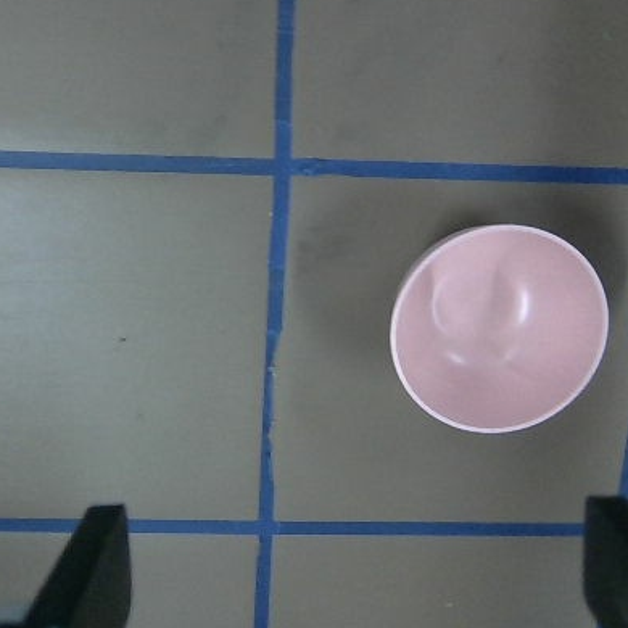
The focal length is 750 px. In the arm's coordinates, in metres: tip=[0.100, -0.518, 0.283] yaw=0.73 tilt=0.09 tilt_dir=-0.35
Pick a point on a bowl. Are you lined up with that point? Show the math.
Bowl: pixel (498, 326)
Spot straight below the gripper: (299, 257)
Error right in the image ≈ 0.122 m
Error up in the image ≈ -0.047 m
Image right, in the arm's axes = (cos(yaw), sin(yaw)) = (cos(0.73), sin(0.73)) = (0.745, 0.667)
Image up, in the arm's axes = (-sin(yaw), cos(yaw)) = (-0.667, 0.745)
Move = error right * image right + error up * image up = 0.122 * (0.745, 0.667) + (-0.047) * (-0.667, 0.745) = (0.122, 0.046) m
Target = tip + move = (0.100, -0.518) + (0.122, 0.046) = (0.222, -0.472) m
Length of the move = sqrt(0.122^2 + 0.046^2) = 0.130 m
Lined up (within 0.02 m)? 0.130 >= 0.02, so no
